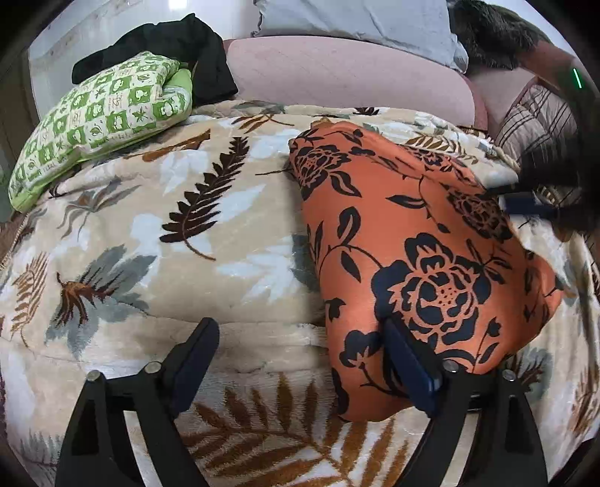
Operator: Would point (116, 333) be more than 300 millimetres from the camera in this shot?
(A) Yes
(B) No
Robot: B
Operator: What's the distance to the pink bolster near (337, 75) from the camera position?
(A) 95 millimetres
(B) 149 millimetres
(C) 368 millimetres
(D) 234 millimetres
Robot: C
Operator: Camera distance of point (202, 235)?
(A) 47 millimetres
(B) 98 millimetres
(C) 22 millimetres
(D) 205 millimetres
Robot: D
Operator: By how much does the camera's distance to the leaf-patterned blanket near (168, 232) exceed its distance to point (459, 261)?
(A) 83 millimetres
(B) 178 millimetres
Robot: A
Operator: Point (437, 242) vs point (420, 392): how much deeper into the scene is the first?
(A) 119 millimetres
(B) 211 millimetres
(C) 67 millimetres
Robot: C
Operator: Guess how far point (468, 231) is from the lens.
(A) 146 millimetres
(B) 277 millimetres
(C) 1001 millimetres
(D) 527 millimetres
Robot: A
Operator: How far is point (437, 242) located from the leaf-patterned blanket near (168, 232)?
(A) 128 millimetres
(B) 235 millimetres
Robot: B
